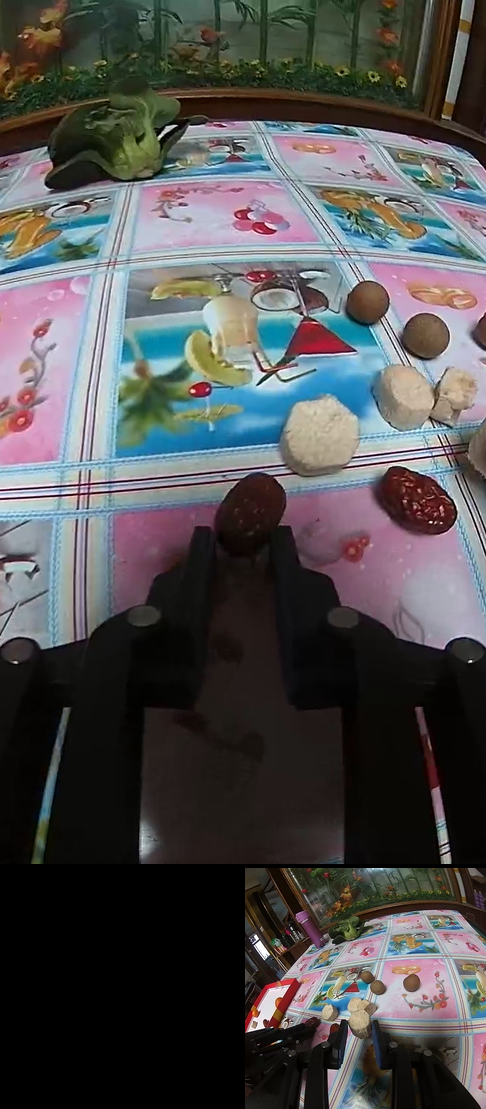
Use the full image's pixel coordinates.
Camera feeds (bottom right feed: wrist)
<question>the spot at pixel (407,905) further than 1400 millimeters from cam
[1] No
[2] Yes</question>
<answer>1</answer>
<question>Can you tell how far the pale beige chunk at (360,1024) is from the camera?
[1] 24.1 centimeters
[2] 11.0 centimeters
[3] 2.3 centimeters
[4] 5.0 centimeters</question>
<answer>2</answer>
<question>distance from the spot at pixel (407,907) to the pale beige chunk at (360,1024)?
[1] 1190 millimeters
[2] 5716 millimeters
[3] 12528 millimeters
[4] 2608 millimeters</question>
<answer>1</answer>
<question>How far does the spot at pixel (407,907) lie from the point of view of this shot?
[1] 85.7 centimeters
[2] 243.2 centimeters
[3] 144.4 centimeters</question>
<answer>1</answer>
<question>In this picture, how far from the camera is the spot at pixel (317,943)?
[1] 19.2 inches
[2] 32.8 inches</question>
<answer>1</answer>
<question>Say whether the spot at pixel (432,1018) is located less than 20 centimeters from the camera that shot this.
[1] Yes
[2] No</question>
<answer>1</answer>
